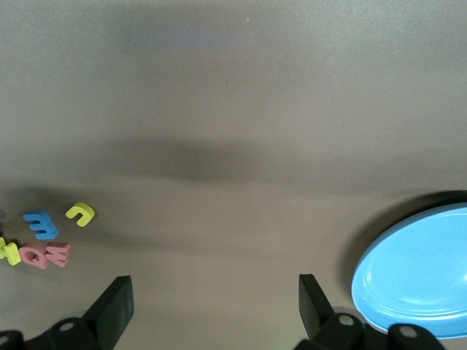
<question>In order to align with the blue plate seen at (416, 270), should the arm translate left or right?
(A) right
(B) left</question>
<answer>(A) right</answer>
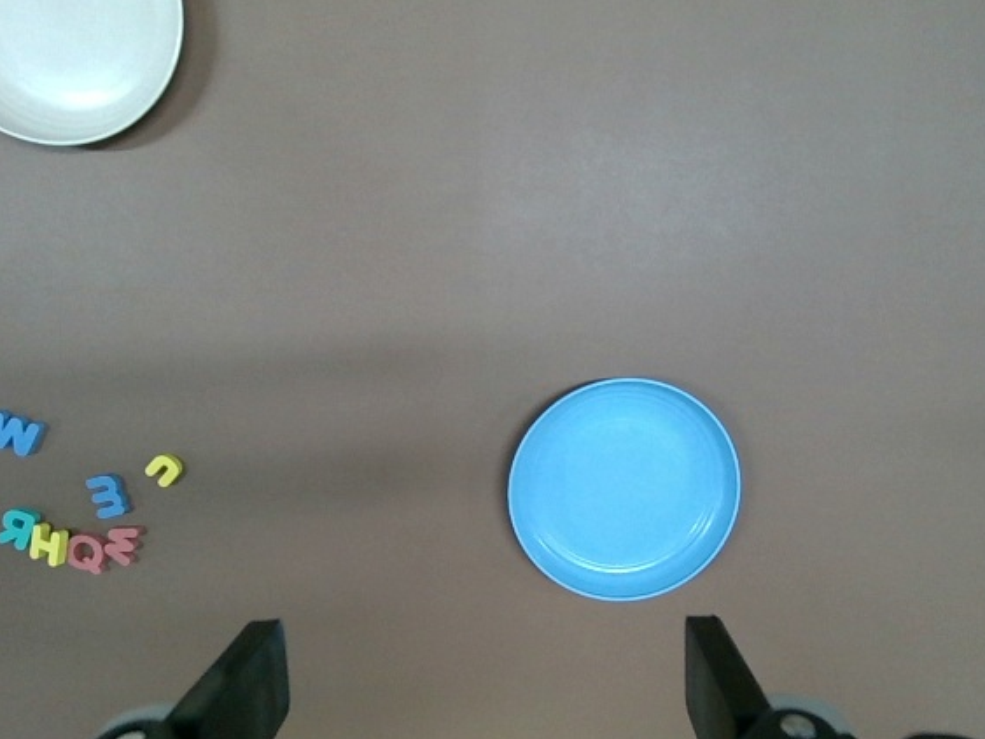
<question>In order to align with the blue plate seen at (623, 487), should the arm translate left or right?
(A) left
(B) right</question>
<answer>(B) right</answer>
